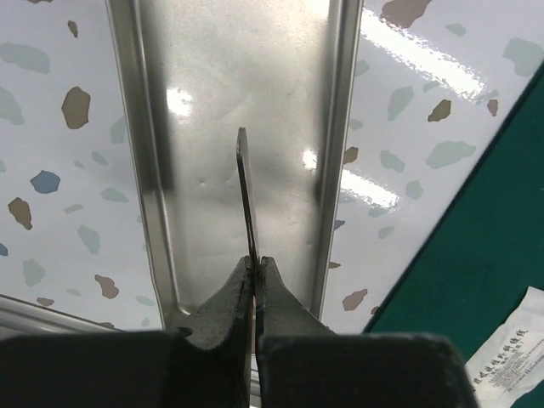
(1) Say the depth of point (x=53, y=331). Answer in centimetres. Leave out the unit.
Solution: 22.4
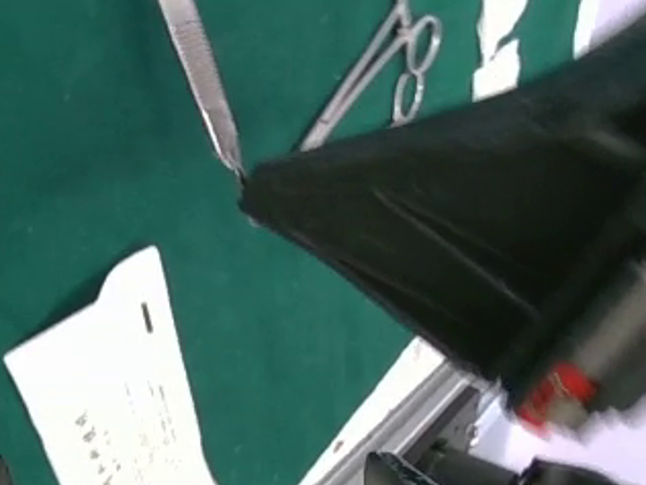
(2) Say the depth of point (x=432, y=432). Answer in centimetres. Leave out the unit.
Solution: 56.9
